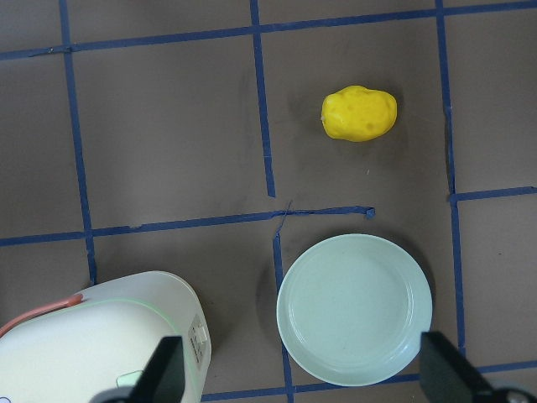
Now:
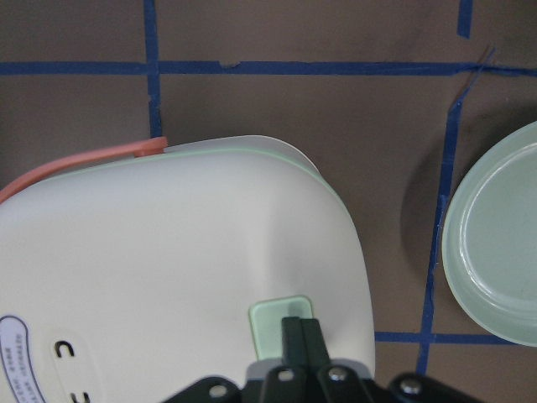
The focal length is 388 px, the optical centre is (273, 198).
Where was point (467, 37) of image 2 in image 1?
[274, 197]
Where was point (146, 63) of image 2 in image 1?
[84, 231]
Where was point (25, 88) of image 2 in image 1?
[8, 254]
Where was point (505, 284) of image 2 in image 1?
[330, 345]
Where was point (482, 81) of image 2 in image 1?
[289, 220]
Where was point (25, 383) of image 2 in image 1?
out of view
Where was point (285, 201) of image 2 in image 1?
[131, 326]
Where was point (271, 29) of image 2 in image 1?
[158, 204]
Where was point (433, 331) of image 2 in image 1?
[293, 384]
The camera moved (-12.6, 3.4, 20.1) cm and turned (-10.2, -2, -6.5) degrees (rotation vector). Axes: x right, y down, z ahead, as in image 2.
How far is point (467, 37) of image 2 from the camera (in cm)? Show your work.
Match in image 1: (274, 197)
Lens distortion: small
With the camera's turn undone = (274, 197) rotated by (10.2, 2, 6.5) degrees = (292, 128)
Disparity in x = 292 - 467 = -175 px
Pixels from centre = 292 - 273 = 19 px
Depth = (focal length · move right - pixels from centre · move ahead) / disparity = (388 · (-12.6) - 19 · 20.1) / (-175) = (-4888.8 - 381.9) / (-175) = -5270.7 / (-175) = 30.1 cm
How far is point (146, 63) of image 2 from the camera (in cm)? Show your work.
Match in image 1: (84, 231)
Lens distortion: small
With the camera's turn undone = (84, 231) rotated by (10.2, 2, 6.5) degrees = (101, 141)
Disparity in y = 141 - 63 = 78 px
Pixels from centre = 141 - 198 = -57 px
Depth = (focal length · move down - pixels from centre · move ahead) / disparity = (388 · 3.4 - (-57) · 20.1) / 78 = (1319.2 - (-1145.7)) / 78 = 2464.9 / 78 = 31.6 cm
